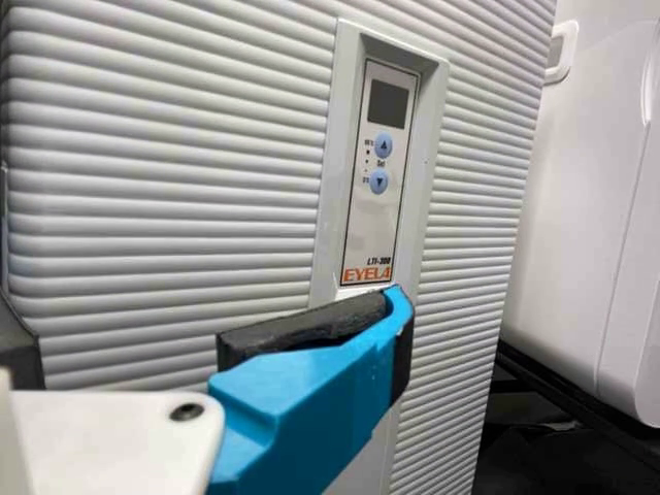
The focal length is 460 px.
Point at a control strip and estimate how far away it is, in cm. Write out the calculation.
Location: (384, 206)
Edges: (368, 282), (392, 66)
Apparent size = √((392 - 368)² + (282 - 66)²) = 217 px
Actual size ≈ 11.1 cm
Depth = focal length · actual size / apparent size = 460 · 11.1 / 217 = 23.5 cm
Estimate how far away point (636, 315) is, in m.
0.297
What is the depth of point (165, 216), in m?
0.178
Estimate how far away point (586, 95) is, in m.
0.334
